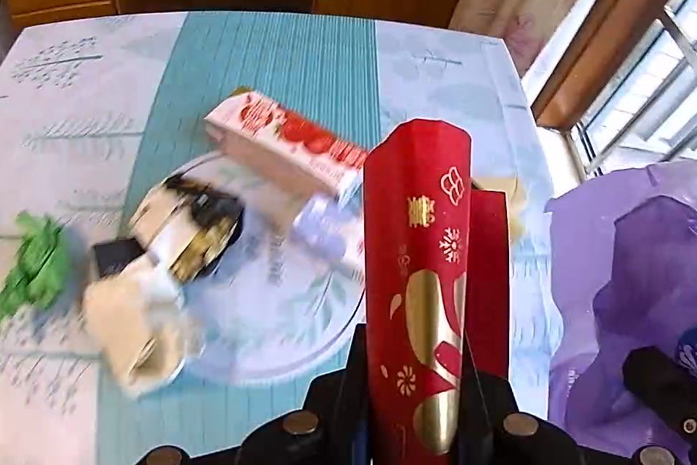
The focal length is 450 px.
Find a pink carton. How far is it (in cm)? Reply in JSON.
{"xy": [260, 133], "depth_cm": 34.0}
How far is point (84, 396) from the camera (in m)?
0.25
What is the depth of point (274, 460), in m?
0.06
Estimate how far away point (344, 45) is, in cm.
46.7
